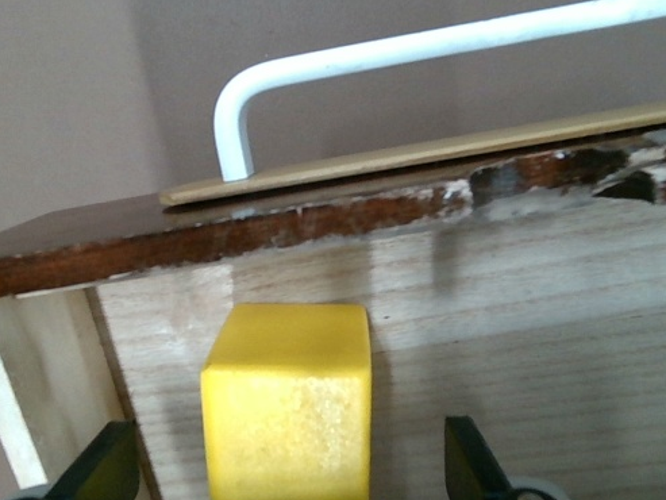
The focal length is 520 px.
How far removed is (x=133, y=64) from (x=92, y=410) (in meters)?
0.18

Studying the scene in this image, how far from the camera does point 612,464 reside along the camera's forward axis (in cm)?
21.2

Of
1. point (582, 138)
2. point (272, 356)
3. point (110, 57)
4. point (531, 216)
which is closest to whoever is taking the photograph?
point (582, 138)

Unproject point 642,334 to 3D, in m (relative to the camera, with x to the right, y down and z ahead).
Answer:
(0.114, 0.031, 0.194)

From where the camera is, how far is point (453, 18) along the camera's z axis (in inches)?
10.55

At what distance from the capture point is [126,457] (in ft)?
0.46

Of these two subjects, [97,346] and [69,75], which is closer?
[97,346]

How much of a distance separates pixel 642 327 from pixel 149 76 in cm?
25.8

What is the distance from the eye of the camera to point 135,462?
0.487ft

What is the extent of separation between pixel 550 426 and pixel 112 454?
0.16m

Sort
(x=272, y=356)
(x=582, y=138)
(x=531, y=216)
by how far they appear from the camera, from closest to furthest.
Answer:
(x=582, y=138)
(x=272, y=356)
(x=531, y=216)

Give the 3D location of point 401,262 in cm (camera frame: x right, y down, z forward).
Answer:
(2.4, 0.4, 18.5)

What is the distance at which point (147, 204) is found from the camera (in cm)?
16.2

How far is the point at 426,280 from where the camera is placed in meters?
0.19

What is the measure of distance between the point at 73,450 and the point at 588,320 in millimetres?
184

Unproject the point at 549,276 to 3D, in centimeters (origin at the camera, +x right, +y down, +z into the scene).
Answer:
(7.7, 0.9, 18.7)

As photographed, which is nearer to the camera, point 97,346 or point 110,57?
point 97,346

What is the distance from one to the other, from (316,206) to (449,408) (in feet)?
0.41

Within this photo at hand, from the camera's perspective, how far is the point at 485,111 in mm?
279

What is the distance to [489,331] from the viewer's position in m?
0.19

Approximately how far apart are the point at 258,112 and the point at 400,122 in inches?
3.01

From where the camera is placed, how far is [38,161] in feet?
0.95

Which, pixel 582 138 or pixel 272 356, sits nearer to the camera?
pixel 582 138
